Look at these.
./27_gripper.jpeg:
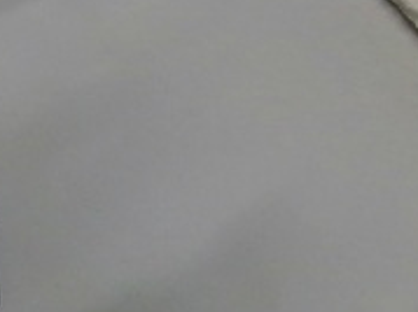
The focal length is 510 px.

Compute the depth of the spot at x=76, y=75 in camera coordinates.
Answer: 18.8 cm
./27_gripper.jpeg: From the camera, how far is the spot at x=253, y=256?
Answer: 15.3 cm
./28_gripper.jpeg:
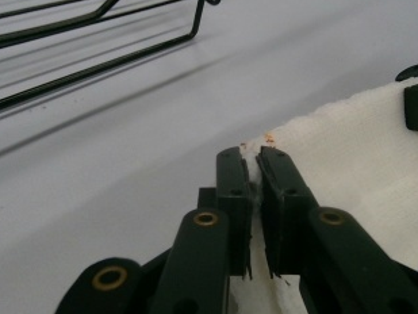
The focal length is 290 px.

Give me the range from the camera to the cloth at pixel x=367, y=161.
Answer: 12.3 cm
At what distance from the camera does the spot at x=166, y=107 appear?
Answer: 16.5 cm
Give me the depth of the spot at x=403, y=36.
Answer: 26.1 cm
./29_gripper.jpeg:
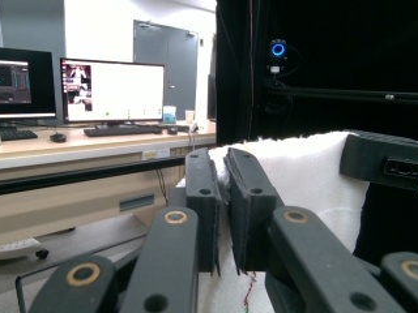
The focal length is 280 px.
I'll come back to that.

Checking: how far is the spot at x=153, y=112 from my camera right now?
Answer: 183.9 cm
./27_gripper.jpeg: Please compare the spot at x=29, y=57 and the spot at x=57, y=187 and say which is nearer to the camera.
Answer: the spot at x=57, y=187
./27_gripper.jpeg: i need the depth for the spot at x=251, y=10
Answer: 23.0 cm
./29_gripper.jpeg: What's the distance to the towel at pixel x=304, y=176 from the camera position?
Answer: 15.7 cm
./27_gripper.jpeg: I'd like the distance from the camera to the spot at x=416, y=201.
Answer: 17.7 cm
